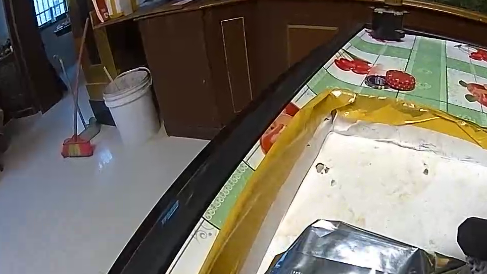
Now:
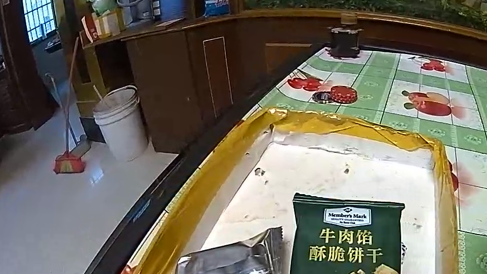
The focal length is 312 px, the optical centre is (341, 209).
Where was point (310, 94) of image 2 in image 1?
[362, 78]
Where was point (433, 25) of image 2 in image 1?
[463, 13]
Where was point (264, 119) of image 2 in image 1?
[326, 103]
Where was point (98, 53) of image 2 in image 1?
[109, 34]
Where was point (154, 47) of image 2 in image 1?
[169, 27]
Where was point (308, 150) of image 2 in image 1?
[377, 143]
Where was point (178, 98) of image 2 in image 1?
[193, 80]
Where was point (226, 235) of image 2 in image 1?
hidden
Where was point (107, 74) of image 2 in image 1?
[118, 55]
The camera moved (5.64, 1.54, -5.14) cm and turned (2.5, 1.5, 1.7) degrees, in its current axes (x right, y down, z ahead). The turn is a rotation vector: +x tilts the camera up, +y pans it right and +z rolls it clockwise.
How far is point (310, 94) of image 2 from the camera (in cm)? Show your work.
Same point in image 1: (362, 78)
Lens distortion: too large to triangulate
Depth ≈ 43.2 cm
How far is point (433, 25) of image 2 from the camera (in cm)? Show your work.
Same point in image 1: (463, 13)
Lens distortion: too large to triangulate
Depth ≈ 104.8 cm
